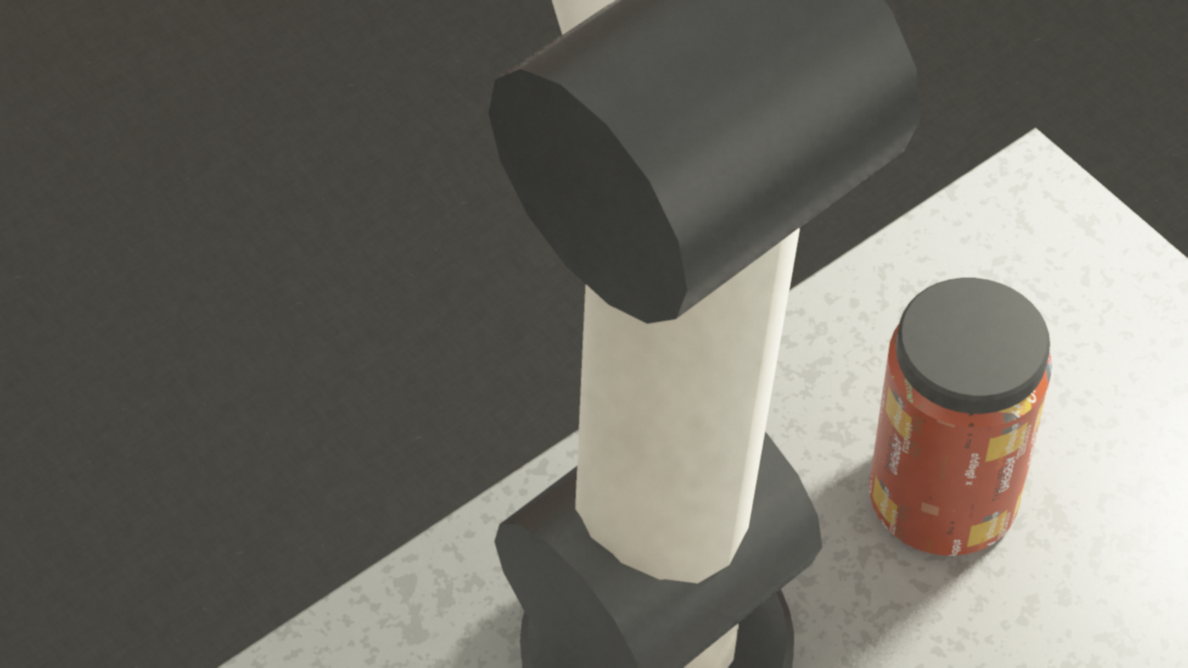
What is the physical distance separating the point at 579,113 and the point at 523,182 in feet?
0.248

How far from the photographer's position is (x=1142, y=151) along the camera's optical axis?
253.6cm

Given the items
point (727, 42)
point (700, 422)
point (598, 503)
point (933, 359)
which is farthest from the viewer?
point (933, 359)

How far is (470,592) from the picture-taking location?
4.226ft

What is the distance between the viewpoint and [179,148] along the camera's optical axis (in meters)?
2.558

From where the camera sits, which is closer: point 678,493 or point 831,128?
point 831,128

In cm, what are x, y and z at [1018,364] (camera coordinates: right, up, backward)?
(20.4, -1.5, -118.6)

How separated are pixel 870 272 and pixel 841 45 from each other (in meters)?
0.565

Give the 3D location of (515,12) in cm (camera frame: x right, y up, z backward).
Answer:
(-8.4, 34.7, -266.1)

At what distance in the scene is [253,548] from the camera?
2.280 meters

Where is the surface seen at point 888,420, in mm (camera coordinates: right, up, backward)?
(147, -43, -1233)

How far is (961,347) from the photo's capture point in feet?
3.912

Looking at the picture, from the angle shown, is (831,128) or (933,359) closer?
(831,128)

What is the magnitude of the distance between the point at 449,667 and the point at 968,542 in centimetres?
27.6

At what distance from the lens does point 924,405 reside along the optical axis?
3.919 ft

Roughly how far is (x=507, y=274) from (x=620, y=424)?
4.787 ft

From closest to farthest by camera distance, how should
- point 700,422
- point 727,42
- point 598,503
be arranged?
point 727,42
point 700,422
point 598,503

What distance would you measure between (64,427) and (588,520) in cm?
135.8

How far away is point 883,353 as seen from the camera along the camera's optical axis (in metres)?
1.371

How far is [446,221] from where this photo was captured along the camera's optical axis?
8.192ft

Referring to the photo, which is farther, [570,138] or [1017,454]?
[1017,454]

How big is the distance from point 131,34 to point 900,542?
5.123 ft

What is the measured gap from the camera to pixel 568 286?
2.447 m
